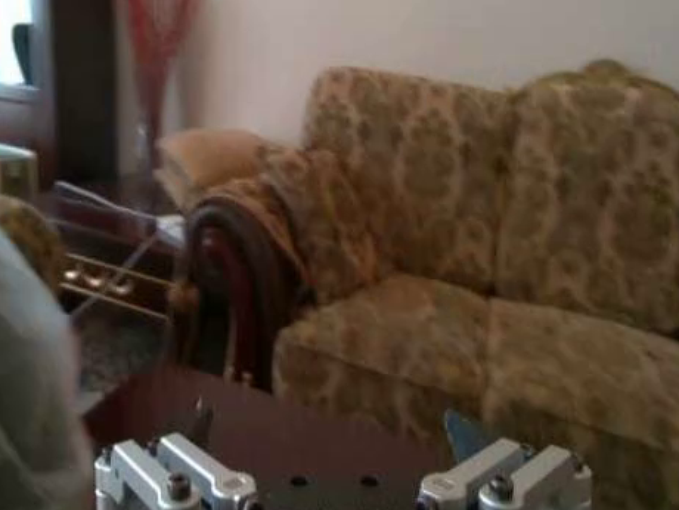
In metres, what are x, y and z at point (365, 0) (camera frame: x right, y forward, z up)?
(0.104, 2.042, 0.803)

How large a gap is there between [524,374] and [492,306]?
42.1cm

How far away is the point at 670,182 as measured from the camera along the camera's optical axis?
1.581 m

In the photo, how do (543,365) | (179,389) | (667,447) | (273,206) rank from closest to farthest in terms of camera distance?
(179,389)
(667,447)
(543,365)
(273,206)

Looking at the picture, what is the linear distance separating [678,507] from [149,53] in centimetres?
220.9

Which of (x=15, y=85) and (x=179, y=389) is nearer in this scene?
(x=179, y=389)

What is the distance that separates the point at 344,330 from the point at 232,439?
573mm

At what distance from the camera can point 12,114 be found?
2.183 m

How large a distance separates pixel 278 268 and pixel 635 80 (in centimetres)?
132.3

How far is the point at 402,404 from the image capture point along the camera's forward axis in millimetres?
1198

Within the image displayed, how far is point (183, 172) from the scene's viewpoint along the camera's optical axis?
1772 millimetres

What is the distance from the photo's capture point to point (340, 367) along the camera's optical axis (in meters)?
1.242

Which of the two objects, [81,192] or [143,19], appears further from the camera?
[143,19]

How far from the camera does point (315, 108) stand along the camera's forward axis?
1.854 metres

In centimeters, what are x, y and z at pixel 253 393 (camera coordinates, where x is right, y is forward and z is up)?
(-16.3, 88.3, -19.4)

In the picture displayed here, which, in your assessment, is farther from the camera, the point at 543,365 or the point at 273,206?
the point at 273,206

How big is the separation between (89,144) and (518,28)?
2001 millimetres

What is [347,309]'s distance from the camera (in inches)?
54.36

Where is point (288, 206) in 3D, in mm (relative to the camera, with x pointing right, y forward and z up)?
(-157, 1449, 111)

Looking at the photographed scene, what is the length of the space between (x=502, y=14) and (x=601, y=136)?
0.547m

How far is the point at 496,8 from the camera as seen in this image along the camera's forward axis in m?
1.913

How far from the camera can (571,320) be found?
5.072 feet

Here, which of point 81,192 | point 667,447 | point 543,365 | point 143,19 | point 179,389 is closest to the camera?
point 179,389
